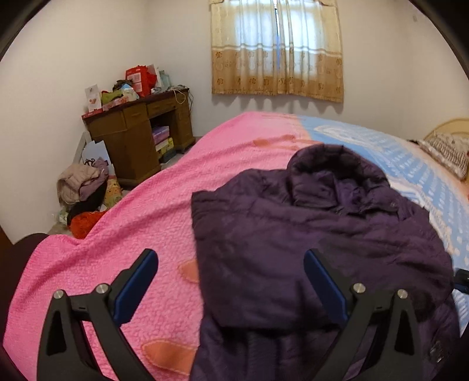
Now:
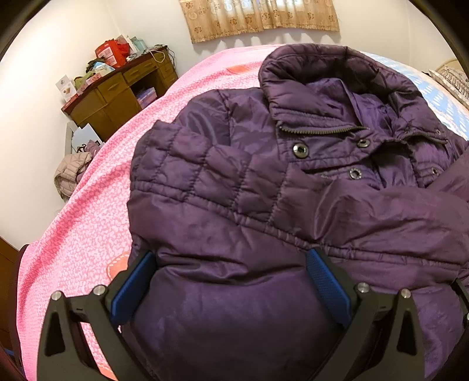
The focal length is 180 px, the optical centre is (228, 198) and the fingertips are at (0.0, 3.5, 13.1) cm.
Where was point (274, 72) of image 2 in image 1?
[297, 167]
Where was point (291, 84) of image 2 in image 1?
[305, 176]
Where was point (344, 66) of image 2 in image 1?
[338, 159]
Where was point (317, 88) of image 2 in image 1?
[318, 177]
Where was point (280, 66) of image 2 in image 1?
[300, 164]
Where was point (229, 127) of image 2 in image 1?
[264, 196]
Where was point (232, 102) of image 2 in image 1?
[268, 182]
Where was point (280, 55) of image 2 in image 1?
[302, 156]
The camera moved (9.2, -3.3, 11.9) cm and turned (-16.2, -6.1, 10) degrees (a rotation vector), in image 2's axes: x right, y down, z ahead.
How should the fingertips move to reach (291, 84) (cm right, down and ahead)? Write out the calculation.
Match in image 1: (305, 176)
Lens distortion: too large to triangulate
Depth ≈ 14.5 cm
Right of the camera ≈ 6.2 cm
Down from the camera ≈ -11.4 cm
Offset = (right, down, depth) - fingertips = (6.2, -11.4, 14.5) - (0.0, 3.5, 13.1) = (6.2, -14.9, 1.4) cm
Between the fingers? no
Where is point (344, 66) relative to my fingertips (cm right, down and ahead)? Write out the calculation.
Match in image 1: (338, 159)
Lens distortion: too large to triangulate
Depth ≈ 15.4 cm
Right of the camera ≈ 15.7 cm
Down from the camera ≈ -17.9 cm
Offset = (right, down, depth) - fingertips = (15.7, -17.9, 15.4) - (0.0, 3.5, 13.1) = (15.7, -21.4, 2.3) cm
Between the fingers? no
